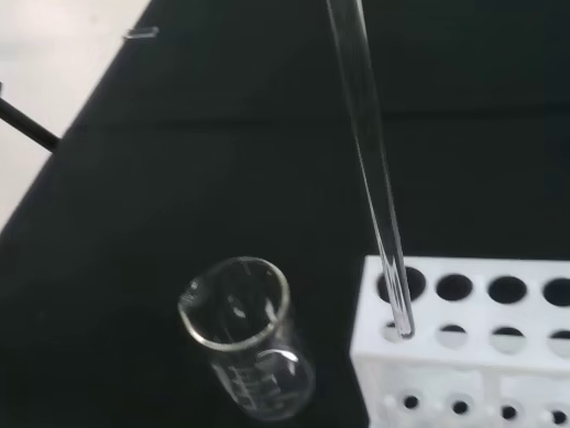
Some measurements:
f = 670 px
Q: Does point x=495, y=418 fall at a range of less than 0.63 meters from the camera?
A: Yes.
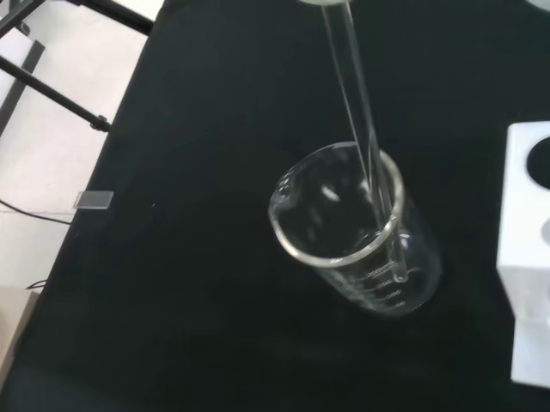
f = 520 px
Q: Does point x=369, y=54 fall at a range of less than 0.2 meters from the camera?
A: No.
